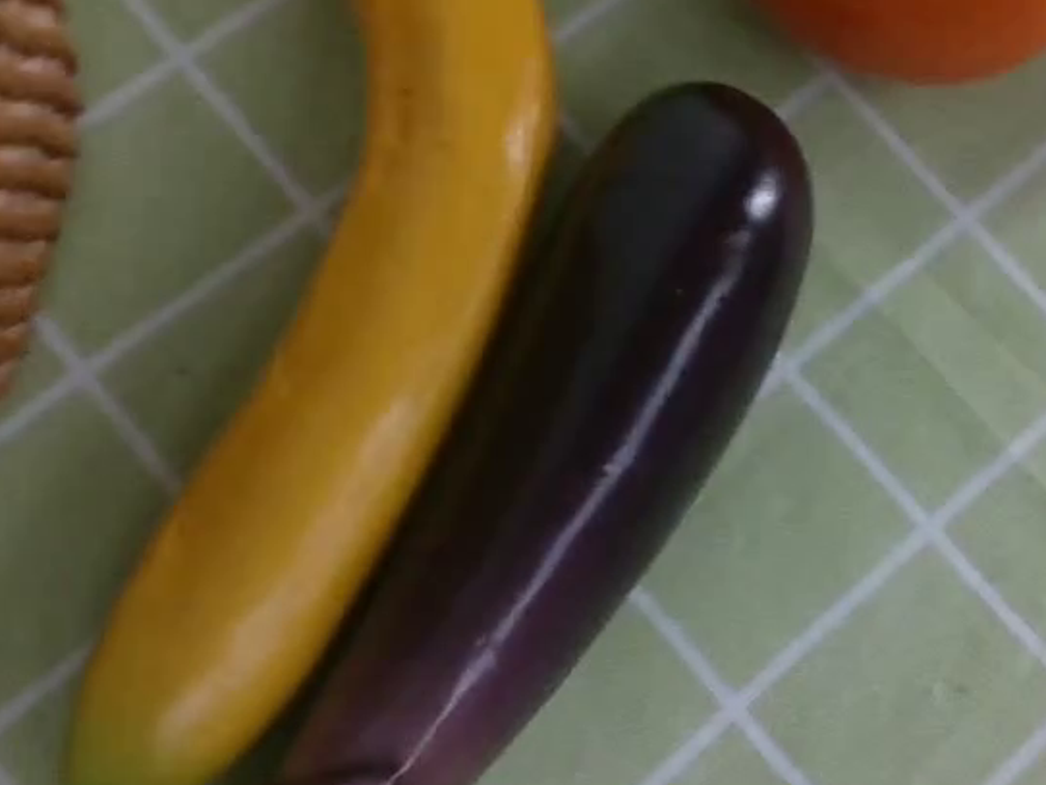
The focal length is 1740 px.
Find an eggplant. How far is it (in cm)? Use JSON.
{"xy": [560, 429], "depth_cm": 27.6}
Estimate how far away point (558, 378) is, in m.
0.279
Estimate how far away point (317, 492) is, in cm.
27.0
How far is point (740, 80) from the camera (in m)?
0.349
